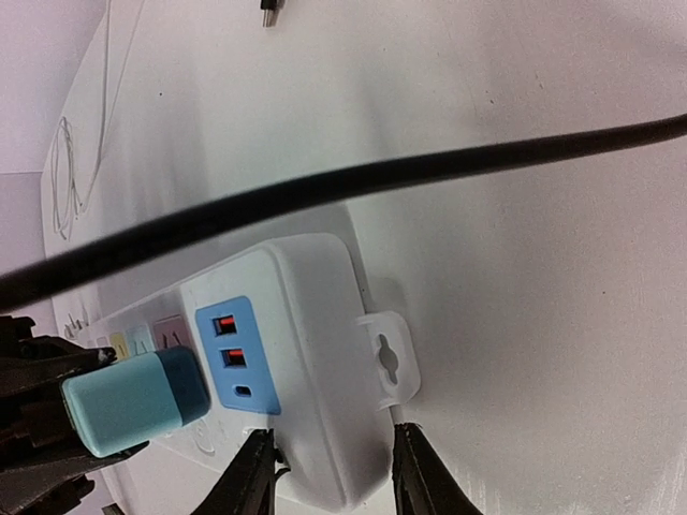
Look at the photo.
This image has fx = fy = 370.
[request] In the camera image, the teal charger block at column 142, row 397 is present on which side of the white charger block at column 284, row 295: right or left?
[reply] left
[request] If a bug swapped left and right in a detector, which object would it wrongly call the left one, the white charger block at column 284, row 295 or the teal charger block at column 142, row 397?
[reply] the white charger block
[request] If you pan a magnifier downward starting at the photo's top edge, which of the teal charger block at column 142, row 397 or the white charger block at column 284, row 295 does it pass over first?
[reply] the white charger block
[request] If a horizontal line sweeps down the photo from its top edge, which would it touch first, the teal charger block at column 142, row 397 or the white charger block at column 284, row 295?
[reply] the white charger block
